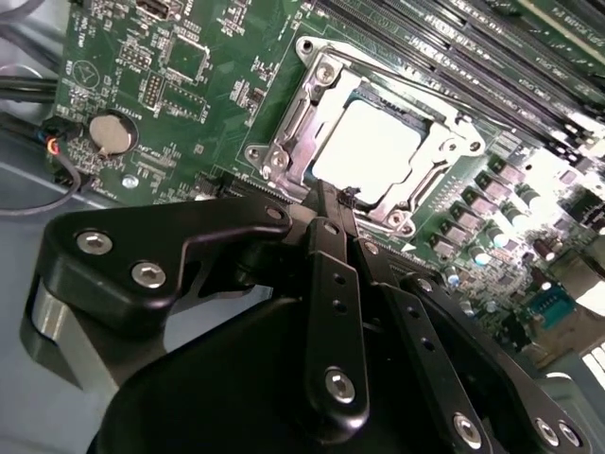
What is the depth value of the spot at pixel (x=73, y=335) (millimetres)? 68
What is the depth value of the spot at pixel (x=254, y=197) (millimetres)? 113
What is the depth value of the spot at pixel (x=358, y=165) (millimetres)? 182
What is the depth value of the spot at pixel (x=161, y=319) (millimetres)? 69
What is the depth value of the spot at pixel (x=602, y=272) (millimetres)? 195
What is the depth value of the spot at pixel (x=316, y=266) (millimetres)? 93
